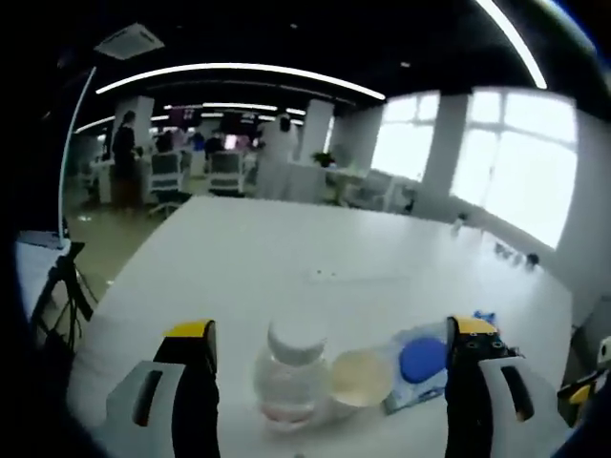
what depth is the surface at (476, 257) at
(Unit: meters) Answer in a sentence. The range from the camera to the surface at (476, 257) is 0.790 meters.
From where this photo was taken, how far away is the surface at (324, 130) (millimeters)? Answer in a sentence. Measured from the camera, the surface at (324, 130) is 5207 millimeters away.
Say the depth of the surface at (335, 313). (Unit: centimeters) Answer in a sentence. The depth of the surface at (335, 313) is 35.0 centimeters.
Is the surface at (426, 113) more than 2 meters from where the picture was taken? Yep
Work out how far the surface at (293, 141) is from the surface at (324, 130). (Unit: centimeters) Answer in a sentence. distance from the surface at (293, 141) to the surface at (324, 130) is roughly 345.6 centimeters
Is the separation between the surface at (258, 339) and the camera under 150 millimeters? Nope
